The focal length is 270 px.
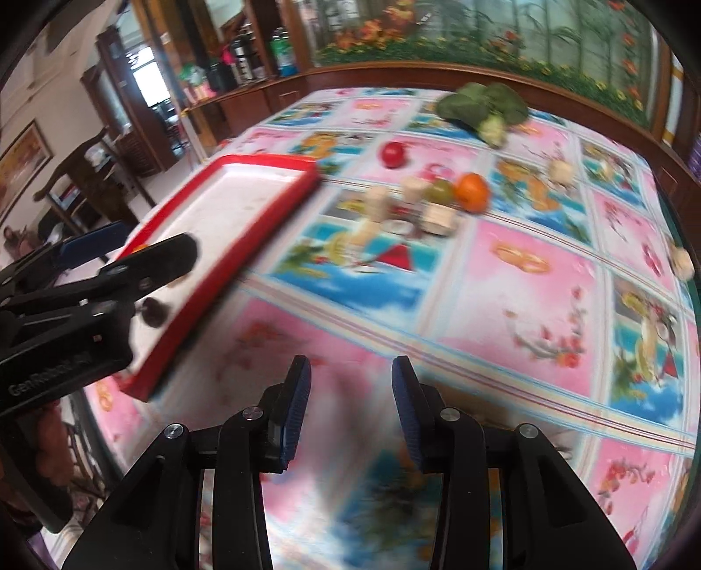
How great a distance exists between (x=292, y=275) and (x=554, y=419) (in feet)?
0.713

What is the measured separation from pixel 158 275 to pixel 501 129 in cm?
37.9

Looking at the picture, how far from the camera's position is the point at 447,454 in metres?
0.063

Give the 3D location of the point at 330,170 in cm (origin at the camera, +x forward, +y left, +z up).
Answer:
(29.6, 2.1, 14.4)

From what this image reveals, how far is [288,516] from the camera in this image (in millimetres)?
112

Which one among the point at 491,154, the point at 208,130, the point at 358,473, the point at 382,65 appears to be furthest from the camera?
the point at 208,130

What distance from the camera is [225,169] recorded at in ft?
1.146

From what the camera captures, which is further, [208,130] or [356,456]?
[208,130]

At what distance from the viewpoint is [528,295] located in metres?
0.164

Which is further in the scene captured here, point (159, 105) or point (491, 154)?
point (159, 105)

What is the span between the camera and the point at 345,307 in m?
0.187

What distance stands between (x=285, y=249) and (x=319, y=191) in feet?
0.278

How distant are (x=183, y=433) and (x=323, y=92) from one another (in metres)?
0.682

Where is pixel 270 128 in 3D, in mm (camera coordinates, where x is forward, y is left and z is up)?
(426, 147, 309)

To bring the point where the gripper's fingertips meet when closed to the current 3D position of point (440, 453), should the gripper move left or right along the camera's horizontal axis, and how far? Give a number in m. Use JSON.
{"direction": "right", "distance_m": 0.026}

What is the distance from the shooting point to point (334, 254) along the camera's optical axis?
0.714 ft

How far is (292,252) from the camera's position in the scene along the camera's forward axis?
0.228m

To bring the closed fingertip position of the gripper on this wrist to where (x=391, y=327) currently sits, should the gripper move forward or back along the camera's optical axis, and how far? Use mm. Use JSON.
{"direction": "forward", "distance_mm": 43}

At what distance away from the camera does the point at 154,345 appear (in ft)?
0.528

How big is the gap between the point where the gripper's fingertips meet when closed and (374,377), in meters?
0.034

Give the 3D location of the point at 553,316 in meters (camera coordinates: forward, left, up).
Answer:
(0.151, -0.146, -0.017)

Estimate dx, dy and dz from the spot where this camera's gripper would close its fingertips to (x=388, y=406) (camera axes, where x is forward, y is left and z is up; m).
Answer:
(0.015, -0.022, -0.029)

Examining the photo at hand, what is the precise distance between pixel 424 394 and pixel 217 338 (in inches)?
6.50

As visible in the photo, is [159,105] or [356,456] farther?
[159,105]

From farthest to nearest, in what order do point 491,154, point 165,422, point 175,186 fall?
point 175,186, point 491,154, point 165,422

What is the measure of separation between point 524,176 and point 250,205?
0.317 meters

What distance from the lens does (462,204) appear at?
0.685ft
